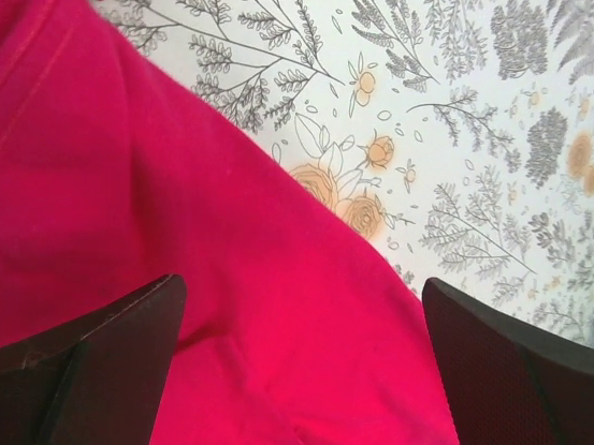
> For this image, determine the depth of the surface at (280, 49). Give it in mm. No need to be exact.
about 192 millimetres
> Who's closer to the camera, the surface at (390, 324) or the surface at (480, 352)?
the surface at (480, 352)
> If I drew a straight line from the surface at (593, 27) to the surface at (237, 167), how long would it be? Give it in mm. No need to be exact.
about 329 millimetres
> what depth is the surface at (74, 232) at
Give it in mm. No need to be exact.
about 141 millimetres
